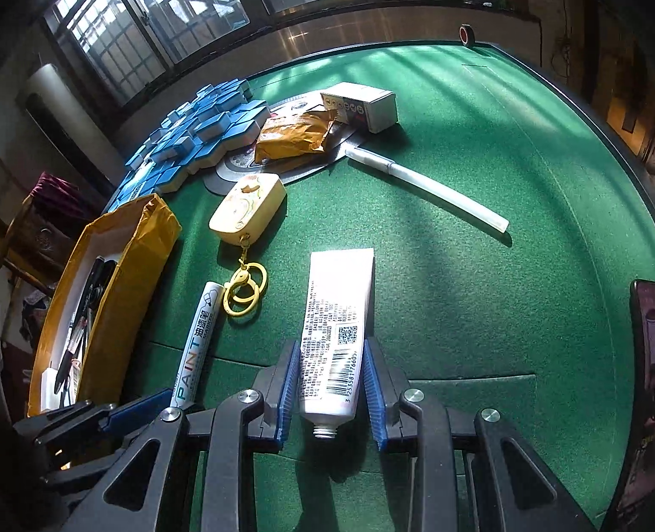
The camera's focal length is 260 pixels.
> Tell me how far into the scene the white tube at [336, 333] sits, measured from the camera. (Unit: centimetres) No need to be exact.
Roughly 12 cm
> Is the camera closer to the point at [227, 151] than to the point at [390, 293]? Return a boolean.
False
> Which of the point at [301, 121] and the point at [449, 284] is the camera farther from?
The point at [301, 121]
